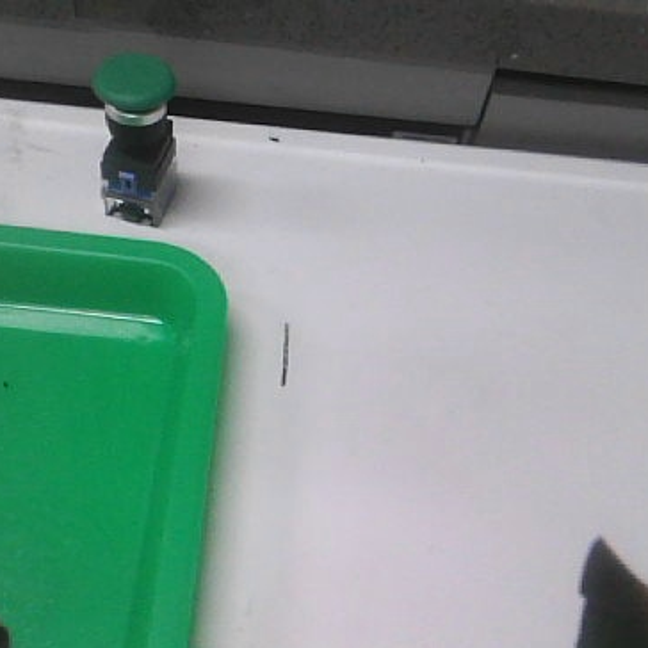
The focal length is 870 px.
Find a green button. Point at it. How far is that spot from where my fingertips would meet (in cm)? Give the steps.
Where the fingertips would meet: at (290, 647), depth ≈ 11.7 cm
Green button: at (129, 81), depth ≈ 40.5 cm
Ahead = object depth - fingertip depth = 40.5 - 11.7 = 28.8 cm
Right of the fingertips ≈ -6.7 cm
Down from the fingertips ≈ -18.1 cm
Straight-line distance = sqrt(ahead^2 + right^2 + down^2) = sqrt(28.8^2 + (-6.7)^2 + (-18.1)^2) = 34.7 cm
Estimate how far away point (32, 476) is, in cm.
36.3
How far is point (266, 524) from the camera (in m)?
0.362
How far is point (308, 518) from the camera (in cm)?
36.5
